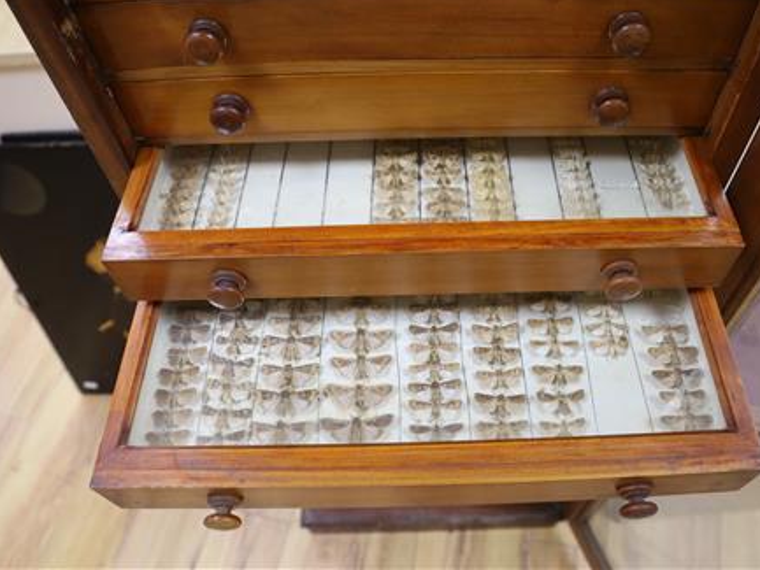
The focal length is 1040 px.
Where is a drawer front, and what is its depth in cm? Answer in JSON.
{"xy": [411, 27], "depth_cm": 67.4}
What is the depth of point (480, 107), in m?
0.73
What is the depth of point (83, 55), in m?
0.67
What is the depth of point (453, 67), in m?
0.70
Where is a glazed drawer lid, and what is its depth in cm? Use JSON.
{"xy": [425, 400], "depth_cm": 73.3}
